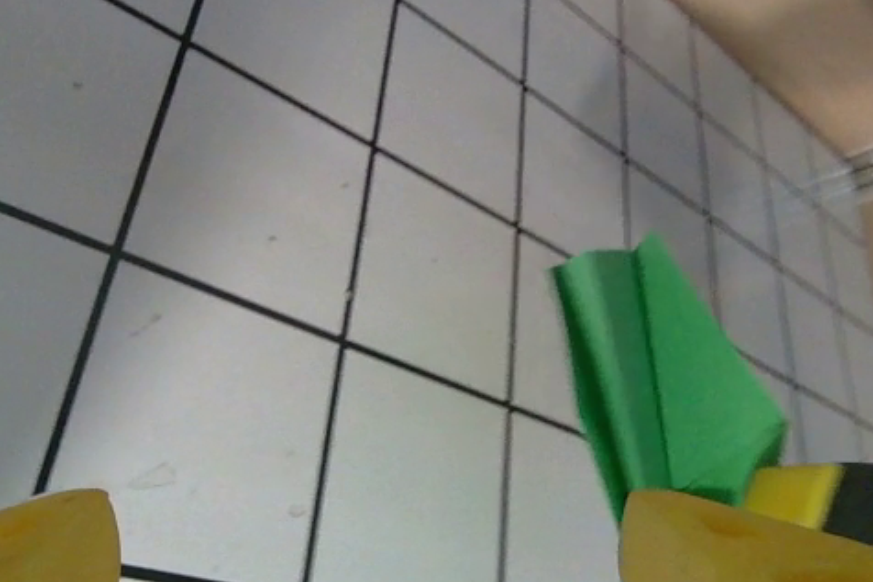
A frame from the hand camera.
The green paper seen at (675, 412) lies at roughly 264 millimetres from the camera.
The TCP must translate sideways to align with the green paper seen at (675, 412), by 115 millimetres right.
